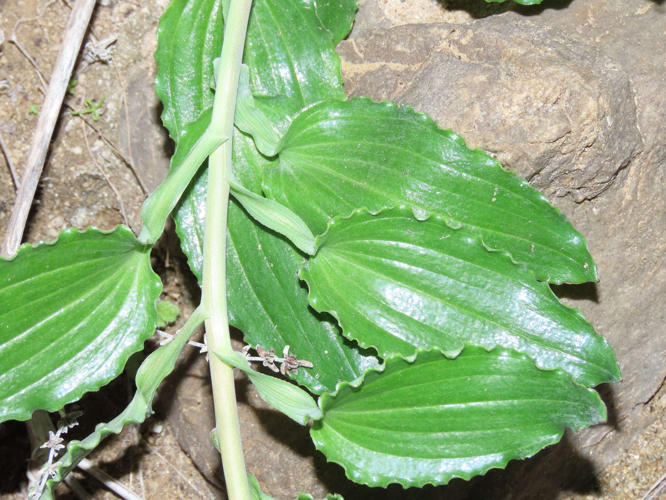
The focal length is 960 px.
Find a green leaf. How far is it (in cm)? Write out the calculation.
Pixel: (421, 181)
Opposite edges: (285, 135), (594, 263)
Apparent size = sqrt((594 - 285)^2 + (263 - 135)^2) = 334 px
Physical size: about 9.0 cm
Distance from the camera = focal length * physical size / apparent size = 960 * 9.0 / 334 = 25.9 cm
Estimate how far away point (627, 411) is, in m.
0.316
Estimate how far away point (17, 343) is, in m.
0.245
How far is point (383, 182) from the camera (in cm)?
25.9
